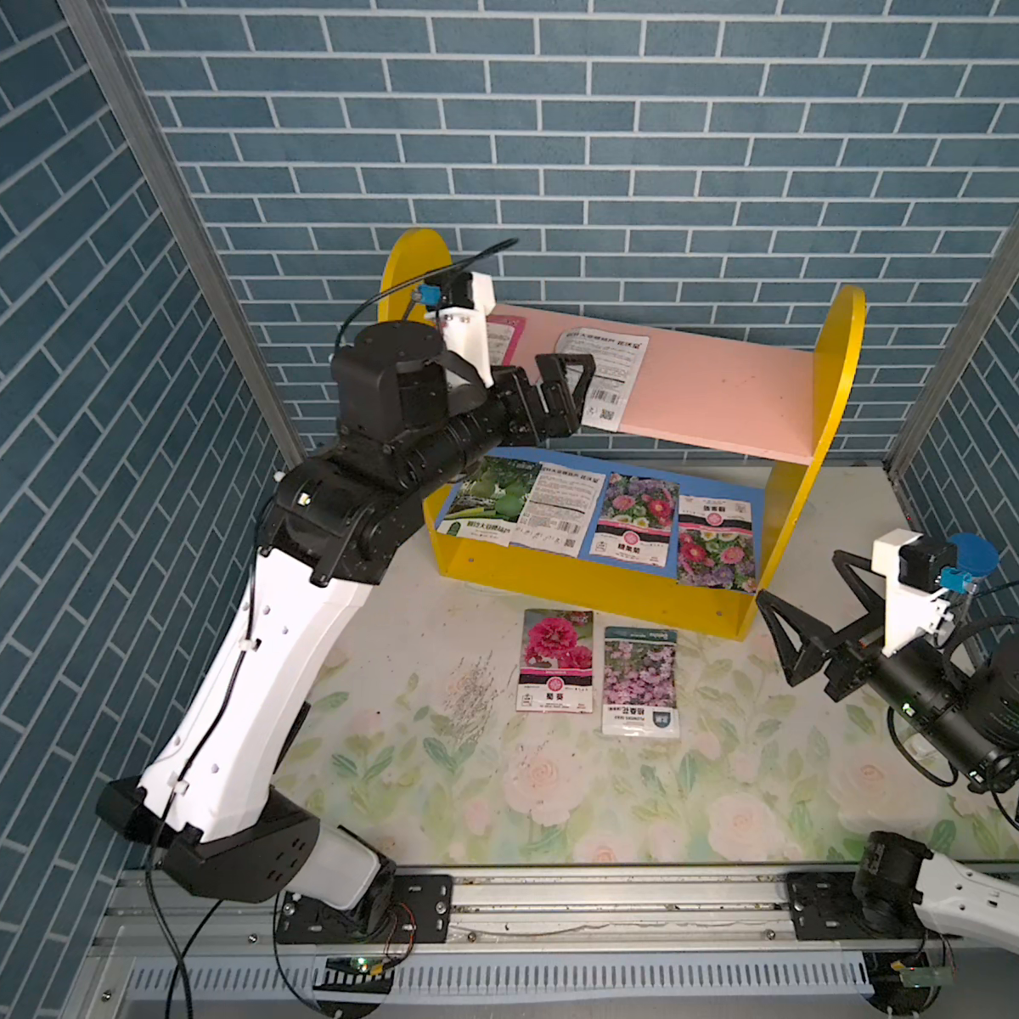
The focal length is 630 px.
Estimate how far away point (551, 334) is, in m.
0.818
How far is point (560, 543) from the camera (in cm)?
92.9
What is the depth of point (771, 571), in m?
0.840
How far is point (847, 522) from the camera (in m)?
1.161
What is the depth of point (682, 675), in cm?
95.2
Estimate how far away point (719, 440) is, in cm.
69.8
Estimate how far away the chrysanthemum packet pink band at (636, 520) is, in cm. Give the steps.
Physical span ≈ 12.3 cm
Opposite edges: (596, 512), (675, 527)
Span in the image = sqrt((675 - 596)^2 + (527 - 512)^2) = 80 px
Depth = focal length * physical span / span in the image = 630 * 12.3 / 80 = 96.9 cm
